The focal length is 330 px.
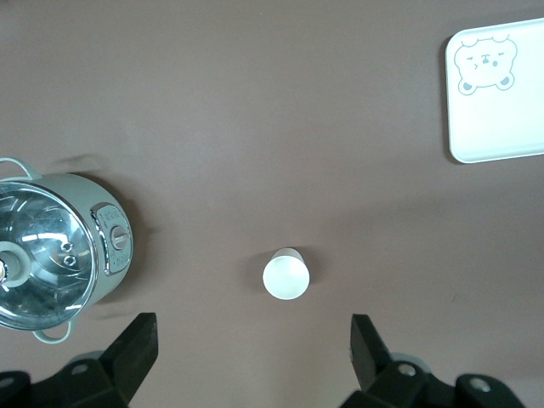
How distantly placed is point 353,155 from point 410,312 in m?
0.322

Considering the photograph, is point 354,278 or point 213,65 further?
point 354,278

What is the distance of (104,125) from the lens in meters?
0.603

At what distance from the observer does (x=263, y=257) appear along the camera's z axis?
62.9 cm

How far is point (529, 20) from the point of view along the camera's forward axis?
21.27 inches

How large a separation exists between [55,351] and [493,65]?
3.282 ft

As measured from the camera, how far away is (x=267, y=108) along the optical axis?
1.921 ft

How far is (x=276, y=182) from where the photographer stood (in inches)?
23.83

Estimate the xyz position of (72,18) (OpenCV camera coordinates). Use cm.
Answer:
(-35.6, -33.4, 57.6)

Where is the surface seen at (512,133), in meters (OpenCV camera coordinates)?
(0.417, -0.129, 0.572)

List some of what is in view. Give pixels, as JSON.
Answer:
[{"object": "glass lid", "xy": [51, 252]}]

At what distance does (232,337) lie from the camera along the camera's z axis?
659mm

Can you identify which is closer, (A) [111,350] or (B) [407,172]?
(A) [111,350]

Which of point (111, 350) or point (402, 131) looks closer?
point (111, 350)

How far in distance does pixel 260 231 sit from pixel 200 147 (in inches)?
7.51

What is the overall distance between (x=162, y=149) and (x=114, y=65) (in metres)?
0.170

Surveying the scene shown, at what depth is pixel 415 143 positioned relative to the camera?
584 mm

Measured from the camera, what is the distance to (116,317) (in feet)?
2.177
